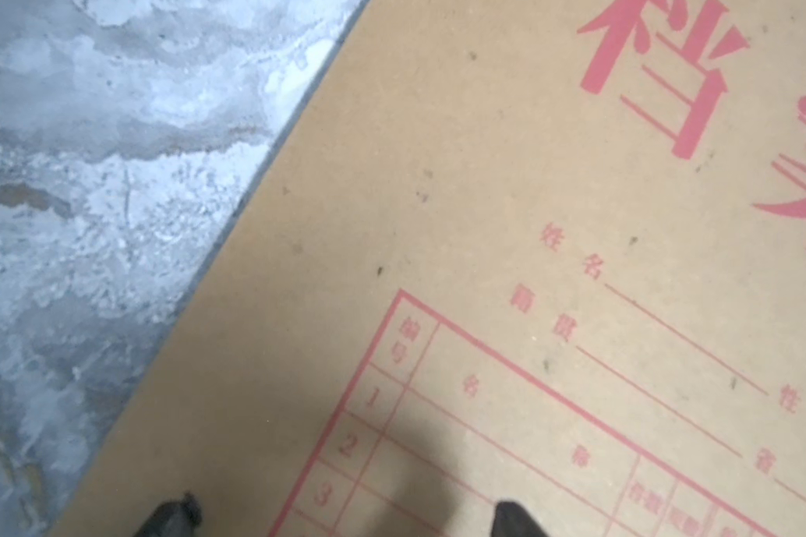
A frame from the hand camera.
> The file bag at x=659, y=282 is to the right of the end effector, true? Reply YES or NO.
YES
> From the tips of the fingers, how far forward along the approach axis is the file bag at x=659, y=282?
0.036 m
